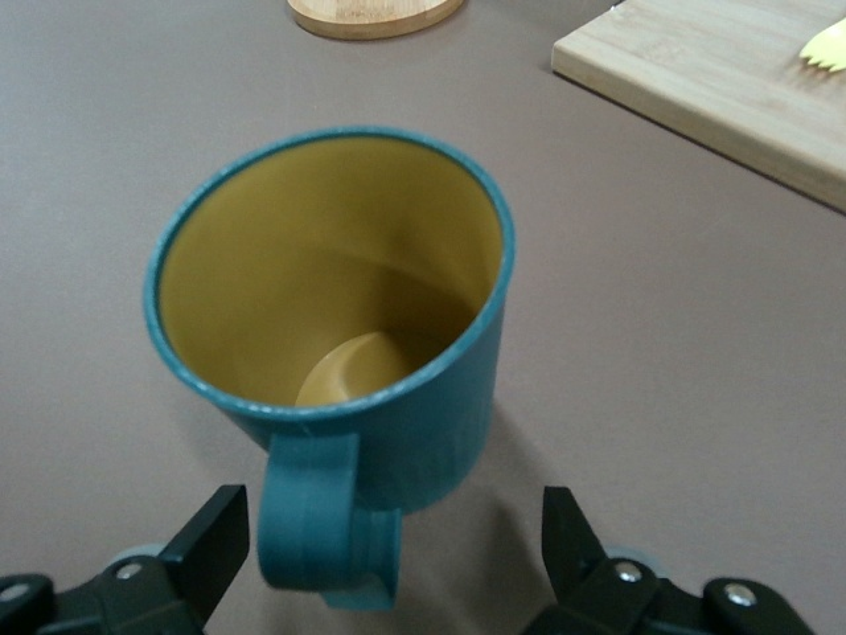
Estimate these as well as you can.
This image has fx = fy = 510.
What is the vector from the point where the gripper's fingertips close together to the cup? Camera axes: x right, y down, z forward. Unit: millimeters.
(-24, -76, 12)

